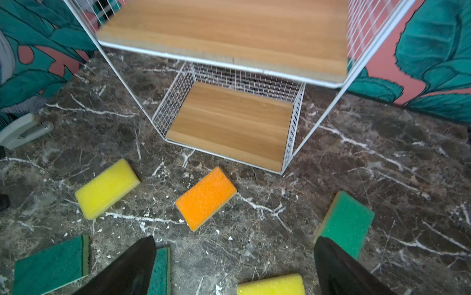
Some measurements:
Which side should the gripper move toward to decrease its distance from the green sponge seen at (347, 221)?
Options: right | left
right
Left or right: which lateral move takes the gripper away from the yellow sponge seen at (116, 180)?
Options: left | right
right
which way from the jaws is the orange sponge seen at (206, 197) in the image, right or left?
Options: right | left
left
